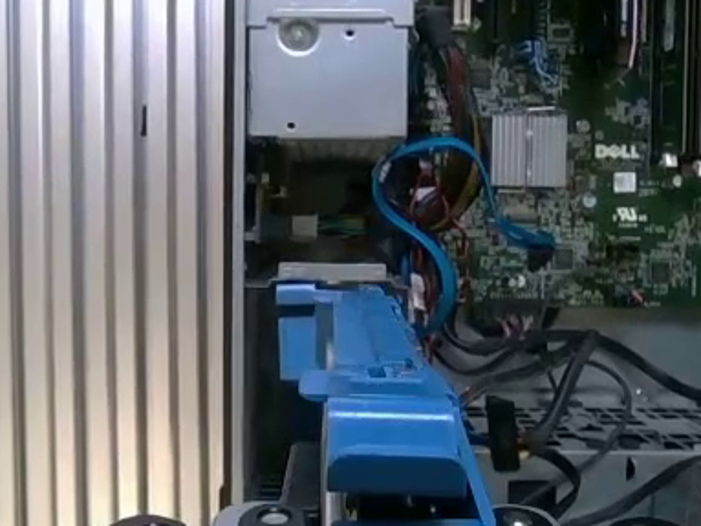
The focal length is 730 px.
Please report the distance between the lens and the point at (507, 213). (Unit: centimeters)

43.3 cm from the camera.

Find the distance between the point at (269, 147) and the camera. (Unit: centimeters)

It's about 31.0 cm away.

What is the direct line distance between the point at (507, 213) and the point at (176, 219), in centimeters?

Somewhere around 20.1 cm.

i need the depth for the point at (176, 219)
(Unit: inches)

Maybe 17.6 in.

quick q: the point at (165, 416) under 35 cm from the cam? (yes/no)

no

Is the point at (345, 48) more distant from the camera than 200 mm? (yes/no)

yes

